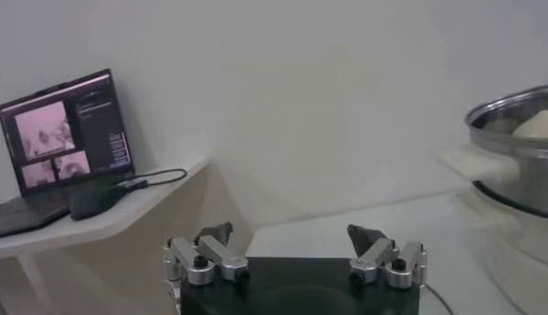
Checking: how far is point <5, 273> from my camera right now?
About 78.9 cm from the camera.

In this picture, how far from the camera is point <230, 109>?
Its depth is about 69.0 cm.

What distance is point <385, 207> from the camera at?
Close to 65.8 cm.

